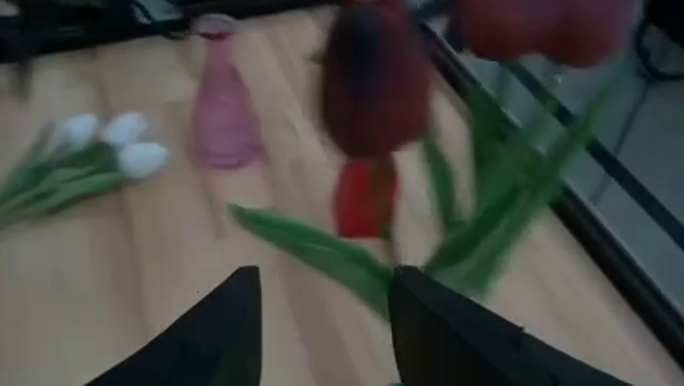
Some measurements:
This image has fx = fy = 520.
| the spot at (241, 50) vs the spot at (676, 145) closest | the spot at (241, 50) |
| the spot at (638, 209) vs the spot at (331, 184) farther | the spot at (638, 209) |
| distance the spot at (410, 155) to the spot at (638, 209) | 141.7 centimeters |
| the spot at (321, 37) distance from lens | 66.6 centimeters |
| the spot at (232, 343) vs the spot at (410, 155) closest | the spot at (232, 343) |
